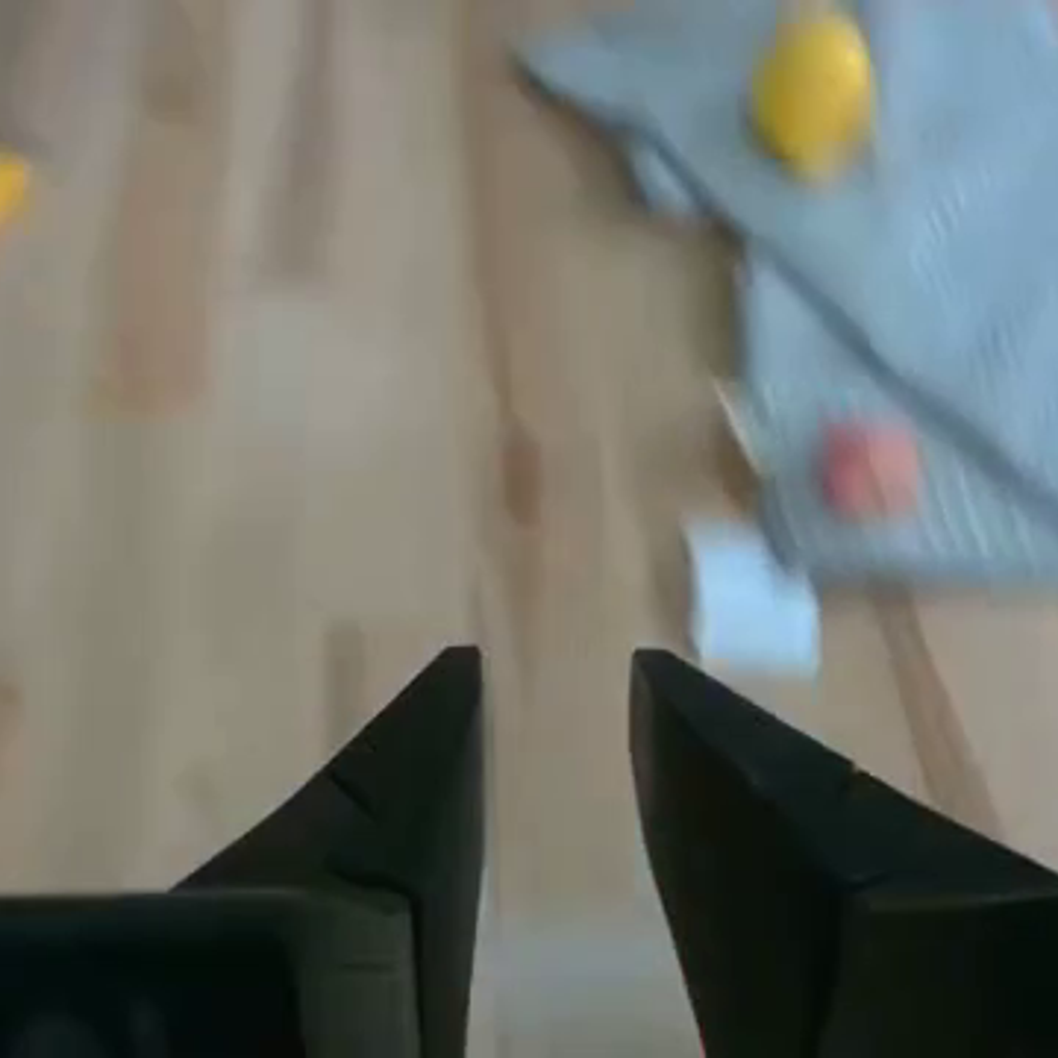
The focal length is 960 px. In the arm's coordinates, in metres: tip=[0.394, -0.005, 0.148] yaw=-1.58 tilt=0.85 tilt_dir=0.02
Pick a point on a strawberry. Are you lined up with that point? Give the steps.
Strawberry: at (874, 465)
Where the gripper would land if lowered vertically: (546, 884)
Gap right in the image ~ 0.103 m
Gap up in the image ~ 0.117 m
Image right, in the arm's axes = (cos(yaw), sin(yaw)) = (cos(-1.58), sin(-1.58)) = (-0.009, -1.000)
Image up, in the arm's axes = (-sin(yaw), cos(yaw)) = (1.000, -0.009)
Move = gap right * image right + gap up * image up = 0.103 * (-0.009, -1.000) + 0.117 * (1.000, -0.009) = (0.116, -0.104) m
New position = tip + move = (0.394, -0.005) + (0.116, -0.104) = (0.510, -0.109) m
Distance to move = sqrt(0.116**2 + (-0.104)**2) = 0.156 m
Lined up (within 0.02 m)? 0.156 >= 0.02, so no
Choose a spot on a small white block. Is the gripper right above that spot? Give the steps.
Small white block: at (750, 601)
Where the gripper would land if lowered vertically: (546, 884)
Gap right in the image ~ 0.063 m
Gap up in the image ~ 0.080 m
Image right, in the arm's axes = (cos(yaw), sin(yaw)) = (cos(-1.58), sin(-1.58)) = (-0.009, -1.000)
Image up, in the arm's axes = (-sin(yaw), cos(yaw)) = (1.000, -0.009)
Move = gap right * image right + gap up * image up = 0.063 * (-0.009, -1.000) + 0.080 * (1.000, -0.009) = (0.079, -0.064) m
New position = tip + move = (0.394, -0.005) + (0.079, -0.064) = (0.473, -0.069) m
Distance to move = sqrt(0.079**2 + (-0.064)**2) = 0.102 m
Lined up (within 0.02 m)? 0.102 >= 0.02, so no
